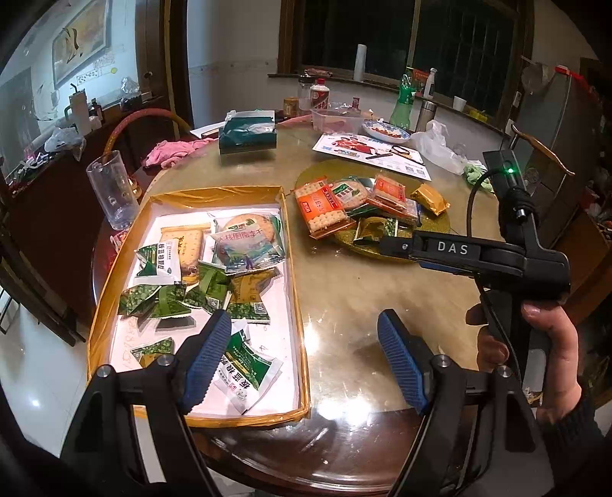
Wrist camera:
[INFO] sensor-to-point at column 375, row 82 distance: 128.0 centimeters.
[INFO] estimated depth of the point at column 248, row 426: 13.9 centimeters.
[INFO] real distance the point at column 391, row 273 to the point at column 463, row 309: 13.6 centimeters.
